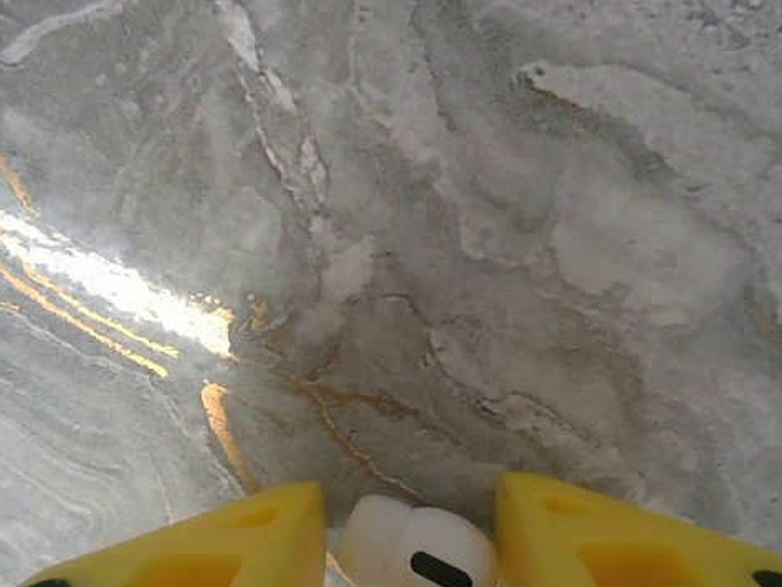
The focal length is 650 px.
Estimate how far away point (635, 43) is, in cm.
7.3
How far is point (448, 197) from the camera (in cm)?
8.0
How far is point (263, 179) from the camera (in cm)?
8.1
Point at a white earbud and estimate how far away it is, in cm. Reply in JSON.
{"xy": [427, 567], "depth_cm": 8.5}
